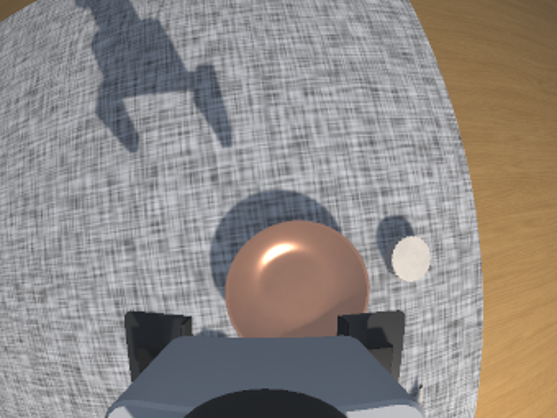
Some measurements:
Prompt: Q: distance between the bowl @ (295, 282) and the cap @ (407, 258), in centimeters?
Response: 11.2 cm.

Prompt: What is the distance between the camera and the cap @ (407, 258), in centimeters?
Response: 27.1 cm.

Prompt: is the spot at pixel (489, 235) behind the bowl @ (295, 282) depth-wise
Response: Yep.

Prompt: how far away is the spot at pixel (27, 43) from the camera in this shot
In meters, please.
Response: 0.299 m.

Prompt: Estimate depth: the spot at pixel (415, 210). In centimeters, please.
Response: 29.5 cm.

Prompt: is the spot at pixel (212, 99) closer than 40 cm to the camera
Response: Yep.

